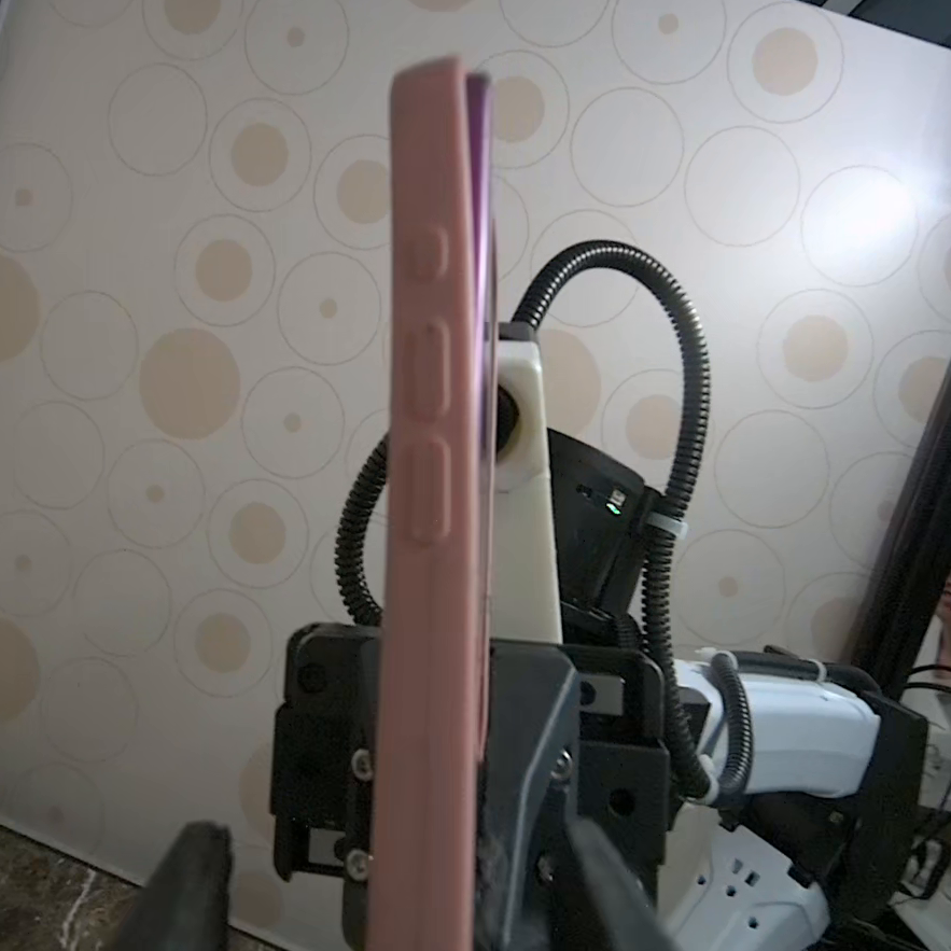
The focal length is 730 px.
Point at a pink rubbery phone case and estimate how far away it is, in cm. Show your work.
Position in the image: (441, 394)
Opposite edges: (386, 577), (486, 580)
Span in the image = √((486 - 386)² + (580 - 577)²) = 100 px
True span ≈ 1.0 cm
Depth = focal length × true span / span in the image = 730 × 1.0 / 100 = 7.3 cm
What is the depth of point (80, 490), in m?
0.749
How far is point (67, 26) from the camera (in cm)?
74.9
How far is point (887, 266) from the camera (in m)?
0.672
